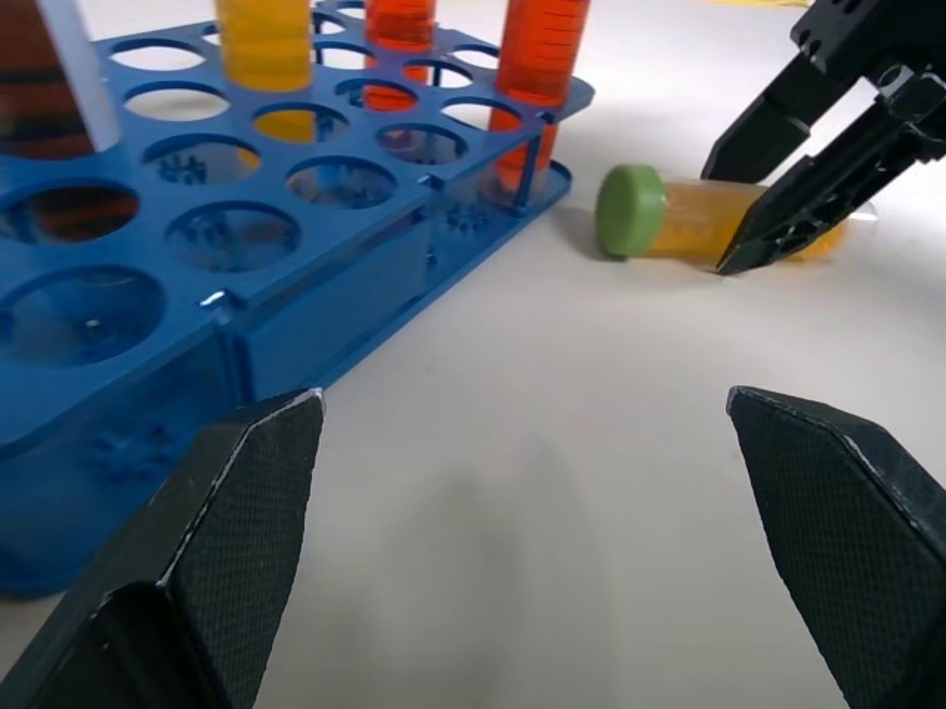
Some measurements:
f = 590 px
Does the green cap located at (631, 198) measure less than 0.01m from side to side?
No.
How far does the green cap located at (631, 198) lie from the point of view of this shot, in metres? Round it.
0.21
